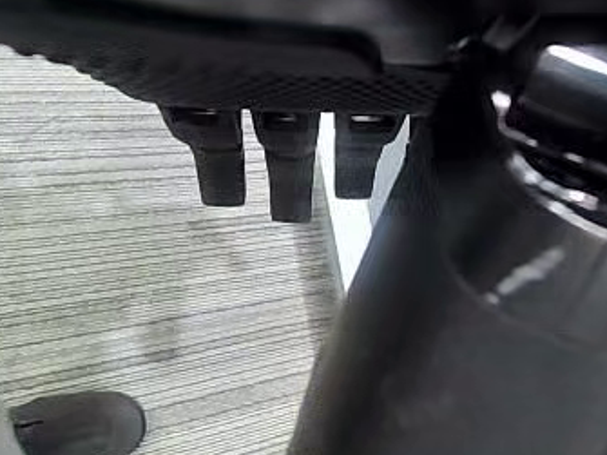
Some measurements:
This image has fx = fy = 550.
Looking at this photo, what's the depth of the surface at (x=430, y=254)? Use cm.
6.6cm

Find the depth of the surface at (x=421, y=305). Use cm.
6.7cm

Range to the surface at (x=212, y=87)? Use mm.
79mm

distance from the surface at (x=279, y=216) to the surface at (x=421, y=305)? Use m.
0.111m

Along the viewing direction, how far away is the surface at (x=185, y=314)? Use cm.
59.2cm

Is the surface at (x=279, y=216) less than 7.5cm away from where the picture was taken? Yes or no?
no

